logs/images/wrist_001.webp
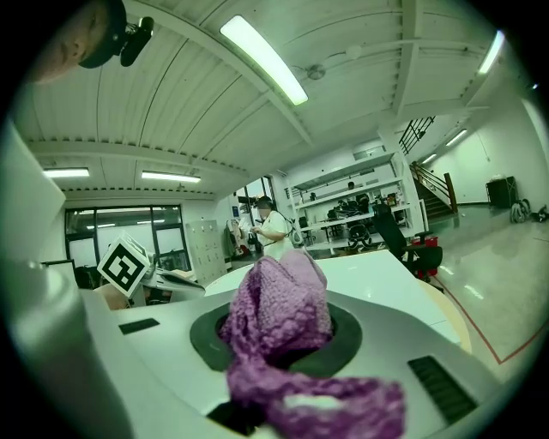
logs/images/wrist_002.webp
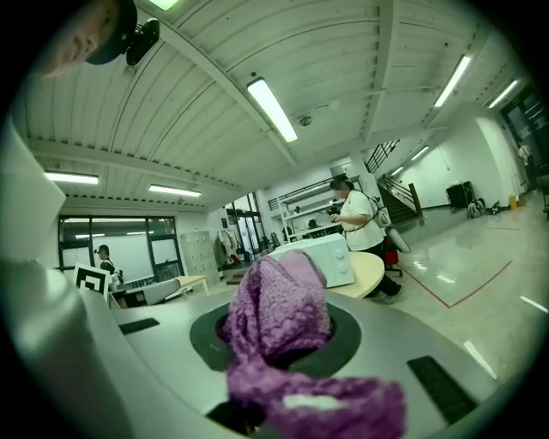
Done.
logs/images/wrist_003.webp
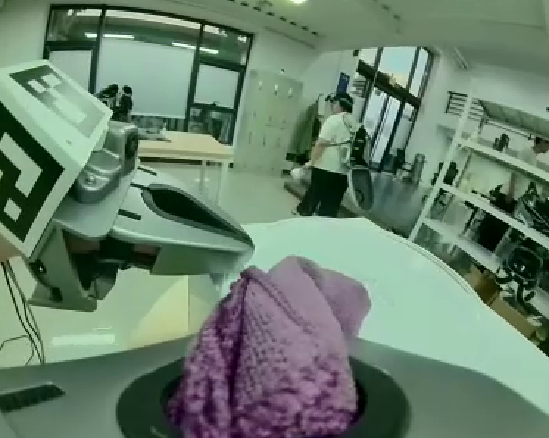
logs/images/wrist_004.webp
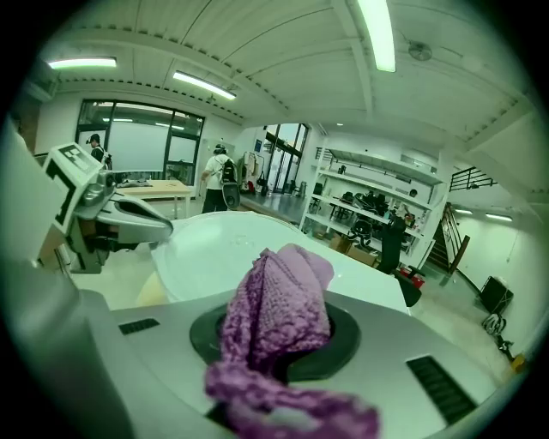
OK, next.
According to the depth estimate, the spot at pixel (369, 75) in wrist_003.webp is 4.71 metres from the camera.
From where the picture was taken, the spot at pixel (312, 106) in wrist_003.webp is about 4.15 metres away.
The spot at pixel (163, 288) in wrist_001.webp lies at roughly 0.16 metres from the camera.
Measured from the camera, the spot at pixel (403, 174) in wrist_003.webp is 6.96 metres away.
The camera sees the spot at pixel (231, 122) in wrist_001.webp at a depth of 1.65 metres.
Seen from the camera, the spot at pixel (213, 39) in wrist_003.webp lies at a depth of 3.11 metres.
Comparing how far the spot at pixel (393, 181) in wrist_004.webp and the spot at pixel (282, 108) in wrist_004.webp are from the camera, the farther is the spot at pixel (393, 181) in wrist_004.webp.
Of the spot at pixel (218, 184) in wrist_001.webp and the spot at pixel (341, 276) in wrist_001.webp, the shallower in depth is the spot at pixel (341, 276) in wrist_001.webp.
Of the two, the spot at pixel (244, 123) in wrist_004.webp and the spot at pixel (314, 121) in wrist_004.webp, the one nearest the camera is the spot at pixel (314, 121) in wrist_004.webp.
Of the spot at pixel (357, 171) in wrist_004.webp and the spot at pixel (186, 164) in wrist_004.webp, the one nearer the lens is the spot at pixel (186, 164) in wrist_004.webp.
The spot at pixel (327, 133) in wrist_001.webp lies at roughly 2.34 metres from the camera.
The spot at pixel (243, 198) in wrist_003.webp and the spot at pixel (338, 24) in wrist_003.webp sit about 3.18 metres from each other.
